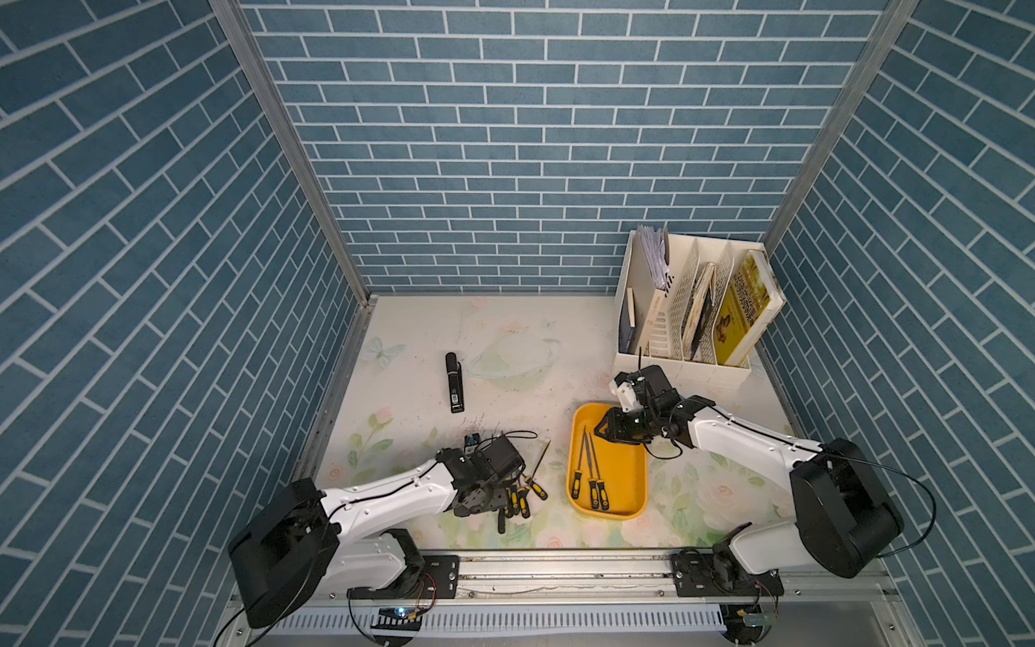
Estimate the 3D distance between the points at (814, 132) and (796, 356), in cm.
53.0
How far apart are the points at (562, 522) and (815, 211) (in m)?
0.93
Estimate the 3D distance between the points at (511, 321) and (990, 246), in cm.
95.1
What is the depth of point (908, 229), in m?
0.71
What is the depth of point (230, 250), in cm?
72.9
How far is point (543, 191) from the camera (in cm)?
100.1
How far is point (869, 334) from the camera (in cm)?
79.1
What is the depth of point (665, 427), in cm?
66.0
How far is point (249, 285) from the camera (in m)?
0.78
